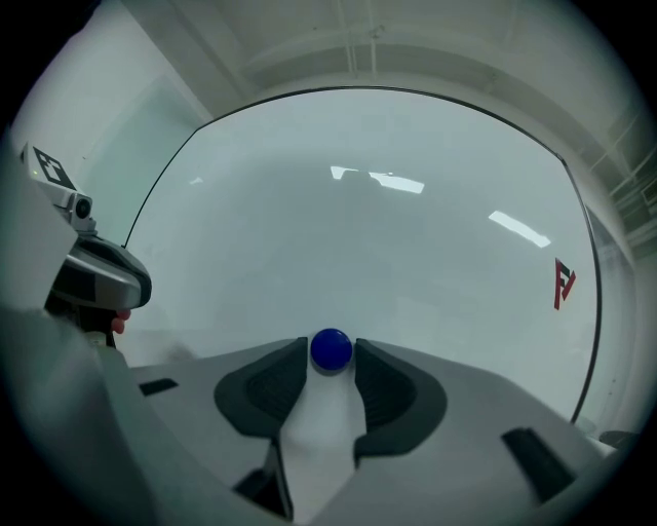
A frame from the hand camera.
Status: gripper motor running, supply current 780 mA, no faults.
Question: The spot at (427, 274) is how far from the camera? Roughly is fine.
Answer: 0.11 m.

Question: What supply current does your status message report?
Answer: The status message reports a supply current of 780 mA.

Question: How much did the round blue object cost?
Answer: I can't tell its price from a photo.

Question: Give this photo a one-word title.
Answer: Whiteboard

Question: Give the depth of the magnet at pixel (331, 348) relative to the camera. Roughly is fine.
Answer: 0.10 m.

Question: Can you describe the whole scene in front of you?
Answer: A gripper with two dark fingers is in front of a large, glossy white board with a thin dark frame. A round blue object sits between the fingertips, and a red and black mark is on the right side of the board. Another grey and black device is visible at the left, and the ceiling is pale with pipes or beams.

